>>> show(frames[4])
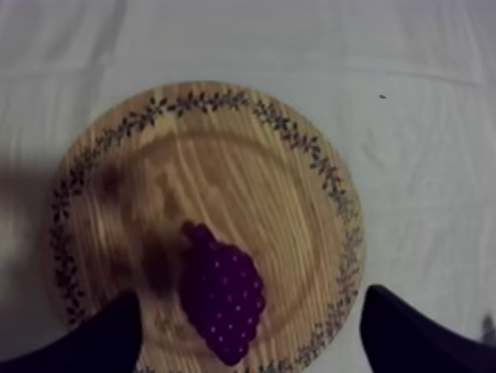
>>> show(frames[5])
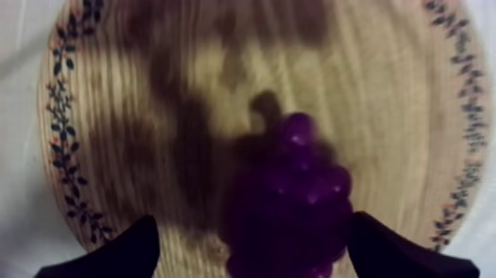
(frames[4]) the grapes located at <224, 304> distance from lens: 36 cm
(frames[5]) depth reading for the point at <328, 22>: 17 cm
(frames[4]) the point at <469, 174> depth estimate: 47 cm
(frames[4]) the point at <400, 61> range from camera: 48 cm
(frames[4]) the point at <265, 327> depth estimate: 39 cm
